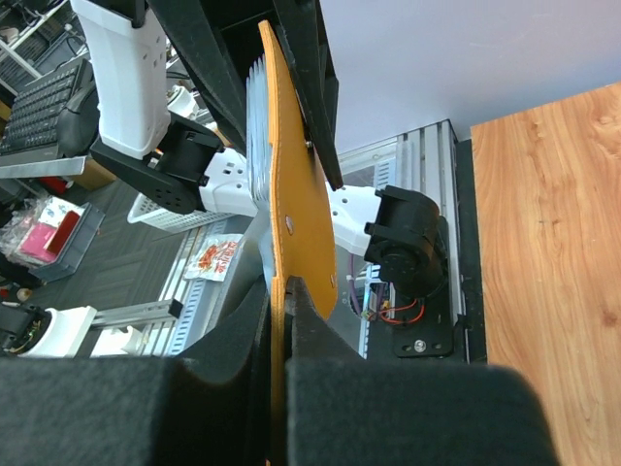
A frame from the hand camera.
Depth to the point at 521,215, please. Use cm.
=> 52.8 centimeters
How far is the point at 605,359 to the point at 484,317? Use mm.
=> 116 millimeters
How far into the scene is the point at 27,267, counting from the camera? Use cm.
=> 327.8 centimeters
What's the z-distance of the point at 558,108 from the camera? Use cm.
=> 59.9 centimeters
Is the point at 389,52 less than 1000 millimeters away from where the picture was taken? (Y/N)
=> Y
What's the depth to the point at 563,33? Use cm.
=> 56.5 centimeters
